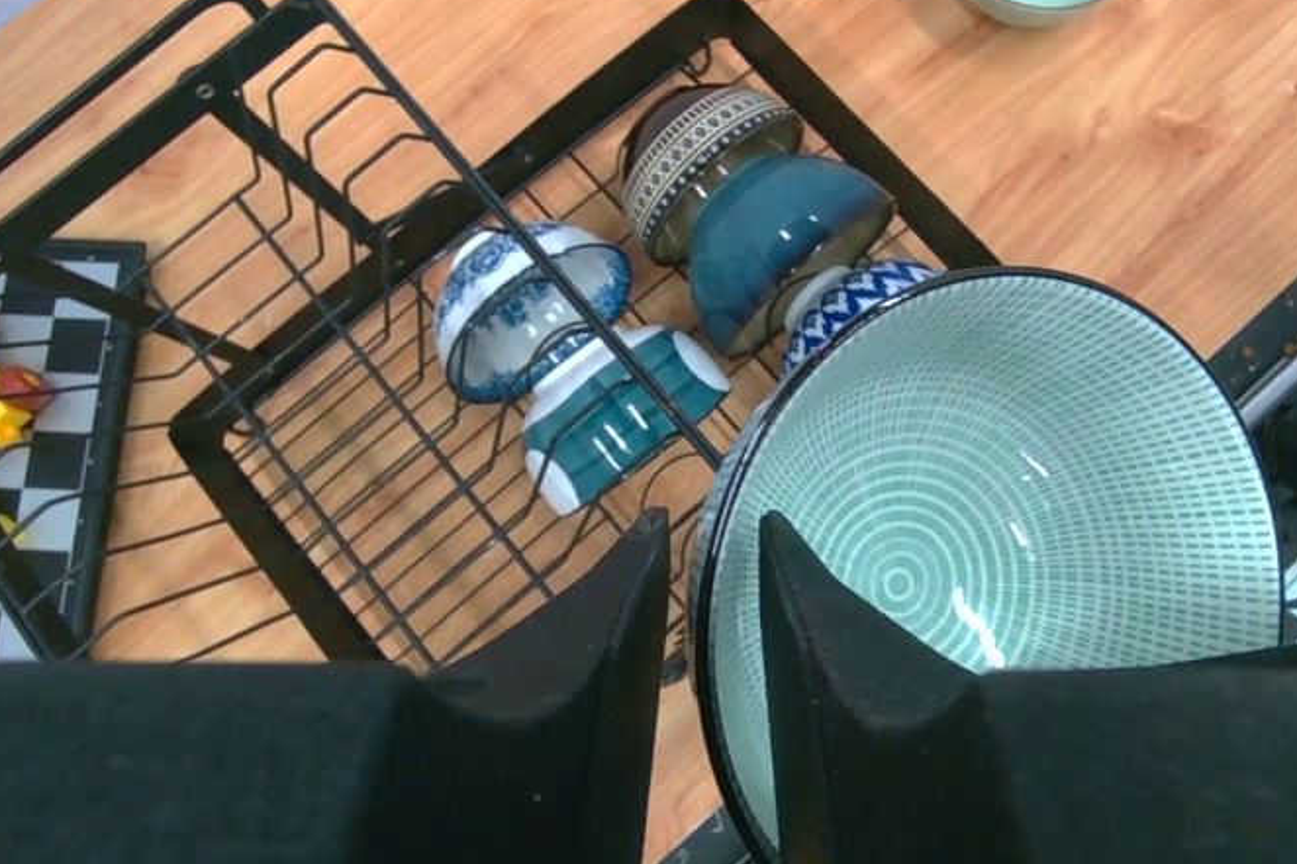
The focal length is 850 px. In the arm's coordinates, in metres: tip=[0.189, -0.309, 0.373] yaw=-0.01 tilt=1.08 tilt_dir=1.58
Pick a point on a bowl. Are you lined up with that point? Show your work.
Bowl: pixel (1000, 457)
Spot straight below the gripper: (708, 523)
Gap right in the picture ≈ 0.057 m
Gap up in the picture ≈ 0.016 m
Picture right, in the arm's axes = (cos(yaw), sin(yaw)) = (cos(-0.01), sin(-0.01)) = (1.000, -0.010)
Picture up, in the arm's axes = (-sin(yaw), cos(yaw)) = (0.010, 1.000)
Move = gap right × picture right + gap up × picture up = 0.057 × (1.000, -0.010) + 0.016 × (0.010, 1.000) = (0.057, 0.015) m
New position = tip + move = (0.189, -0.309) + (0.057, 0.015) = (0.246, -0.294) m
Length of the move = √(0.057² + 0.015²) = 0.059 m
Lined up (within 0.02 m)? 0.059 ≥ 0.02, so no
